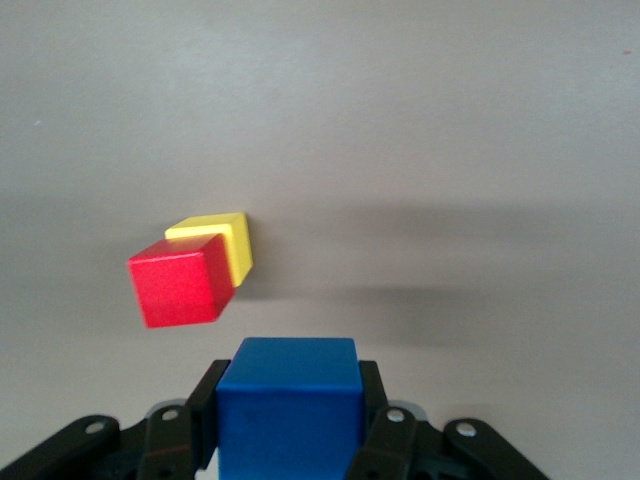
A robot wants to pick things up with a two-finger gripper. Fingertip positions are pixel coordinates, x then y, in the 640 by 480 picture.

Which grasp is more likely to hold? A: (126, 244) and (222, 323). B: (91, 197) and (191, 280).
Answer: A

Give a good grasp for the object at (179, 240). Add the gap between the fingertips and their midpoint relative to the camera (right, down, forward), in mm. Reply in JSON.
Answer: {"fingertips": [[139, 231], [248, 302]], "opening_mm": 89, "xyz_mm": [-90, 18, 272]}

